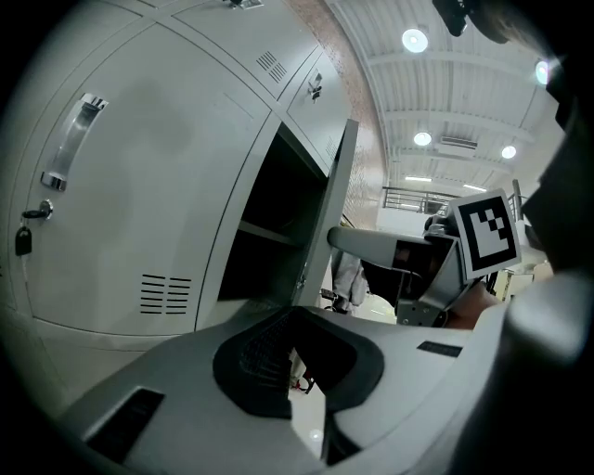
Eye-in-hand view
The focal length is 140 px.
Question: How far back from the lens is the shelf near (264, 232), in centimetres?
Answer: 32.5 centimetres

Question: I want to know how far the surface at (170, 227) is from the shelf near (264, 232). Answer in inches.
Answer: 8.0 inches

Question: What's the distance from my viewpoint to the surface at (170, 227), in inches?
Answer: 5.4 inches

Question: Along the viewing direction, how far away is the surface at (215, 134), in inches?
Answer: 6.1 inches

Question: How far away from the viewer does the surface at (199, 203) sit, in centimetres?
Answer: 16.2 centimetres

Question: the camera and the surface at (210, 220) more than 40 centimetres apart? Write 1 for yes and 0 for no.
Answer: 0

